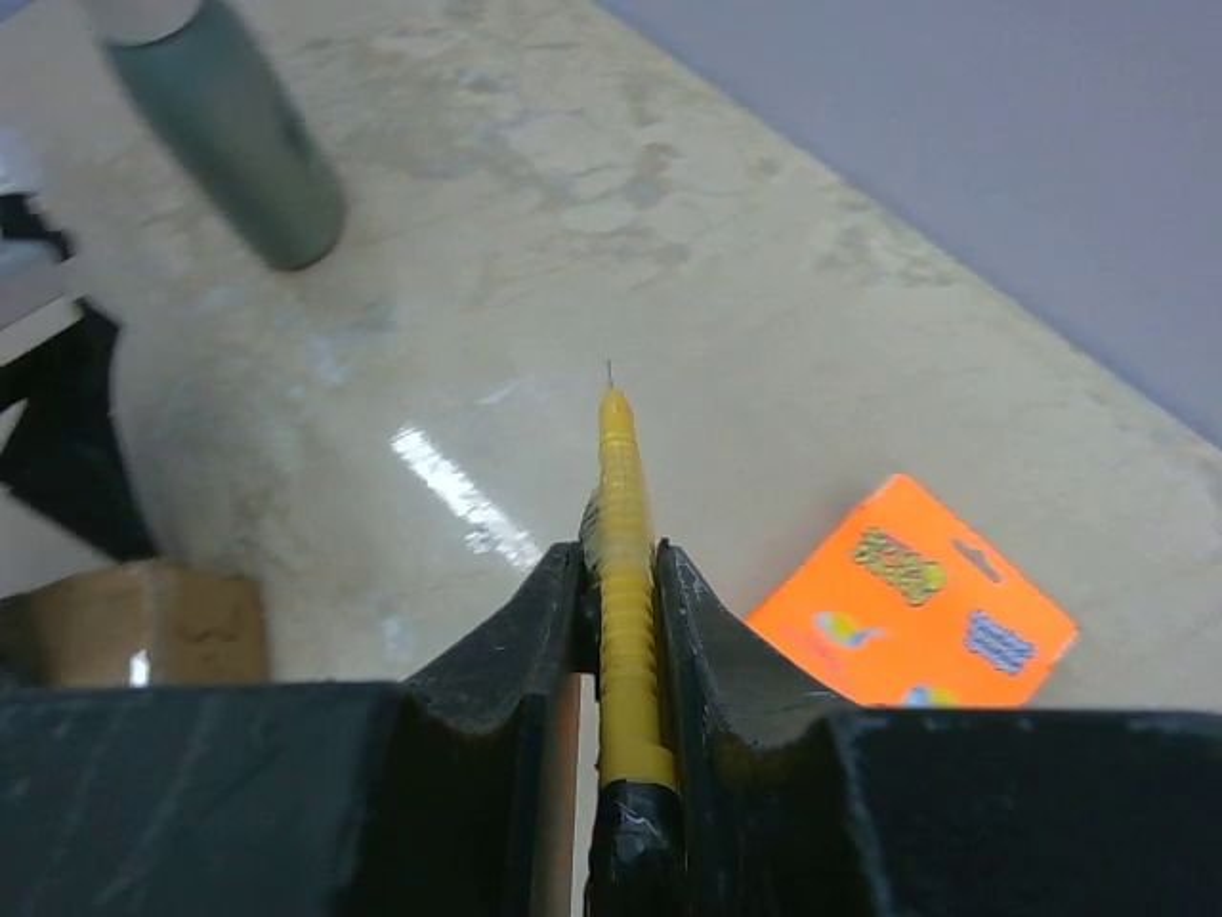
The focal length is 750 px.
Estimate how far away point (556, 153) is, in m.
0.446
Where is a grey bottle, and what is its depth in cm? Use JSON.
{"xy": [193, 71], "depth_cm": 31.2}
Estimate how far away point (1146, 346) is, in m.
0.369
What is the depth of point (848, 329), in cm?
40.8
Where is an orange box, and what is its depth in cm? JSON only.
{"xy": [905, 612], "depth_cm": 32.2}
